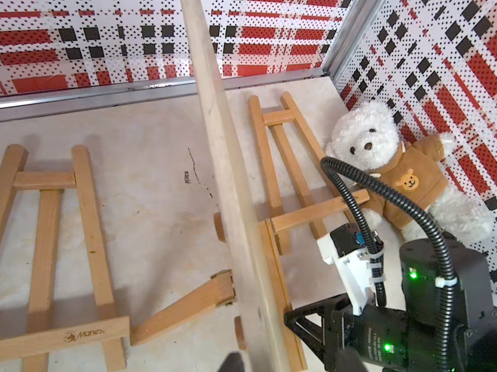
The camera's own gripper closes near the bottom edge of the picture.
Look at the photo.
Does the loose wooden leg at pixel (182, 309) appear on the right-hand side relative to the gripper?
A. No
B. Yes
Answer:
A.
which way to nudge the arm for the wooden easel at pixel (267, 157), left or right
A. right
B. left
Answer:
B.
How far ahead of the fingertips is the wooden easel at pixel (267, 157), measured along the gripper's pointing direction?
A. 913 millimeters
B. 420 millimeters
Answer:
B.
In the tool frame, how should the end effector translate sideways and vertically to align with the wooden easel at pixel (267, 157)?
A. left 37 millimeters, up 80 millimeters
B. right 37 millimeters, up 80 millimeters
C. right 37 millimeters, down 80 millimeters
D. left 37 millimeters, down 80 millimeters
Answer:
D.
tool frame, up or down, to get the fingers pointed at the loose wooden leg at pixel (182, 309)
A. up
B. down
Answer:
B.
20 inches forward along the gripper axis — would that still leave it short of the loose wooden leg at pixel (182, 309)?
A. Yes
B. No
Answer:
B.
